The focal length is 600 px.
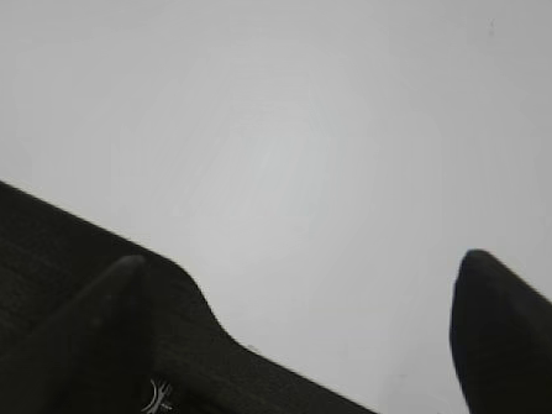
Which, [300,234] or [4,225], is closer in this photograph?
[300,234]

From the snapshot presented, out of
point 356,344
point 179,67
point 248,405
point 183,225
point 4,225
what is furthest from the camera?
point 4,225

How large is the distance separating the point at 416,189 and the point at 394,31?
0.105 metres

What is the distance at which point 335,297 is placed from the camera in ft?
1.041

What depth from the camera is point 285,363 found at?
310 mm

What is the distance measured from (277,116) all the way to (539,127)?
0.150 m

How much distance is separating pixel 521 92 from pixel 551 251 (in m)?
0.095

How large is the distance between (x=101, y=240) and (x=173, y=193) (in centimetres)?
73.3

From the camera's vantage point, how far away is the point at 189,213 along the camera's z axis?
34.0cm

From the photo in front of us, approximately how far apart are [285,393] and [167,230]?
0.670 metres

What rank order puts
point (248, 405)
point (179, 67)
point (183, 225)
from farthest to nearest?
point (248, 405)
point (179, 67)
point (183, 225)

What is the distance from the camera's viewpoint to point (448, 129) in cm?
34.1

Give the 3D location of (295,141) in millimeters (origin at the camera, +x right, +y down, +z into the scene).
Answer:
(11, -38, 348)

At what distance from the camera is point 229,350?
970 millimetres

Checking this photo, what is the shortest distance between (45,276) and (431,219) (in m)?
0.843

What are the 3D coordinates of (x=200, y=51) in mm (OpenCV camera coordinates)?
(-47, -96, 374)

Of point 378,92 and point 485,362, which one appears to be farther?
point 378,92

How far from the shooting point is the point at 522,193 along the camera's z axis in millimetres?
325

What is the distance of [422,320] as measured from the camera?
309 millimetres

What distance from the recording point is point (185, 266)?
331mm

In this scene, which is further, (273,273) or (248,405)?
(248,405)

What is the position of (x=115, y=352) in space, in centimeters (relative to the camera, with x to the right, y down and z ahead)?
(-2.6, 2.3, 10.2)

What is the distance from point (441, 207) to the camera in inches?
12.87
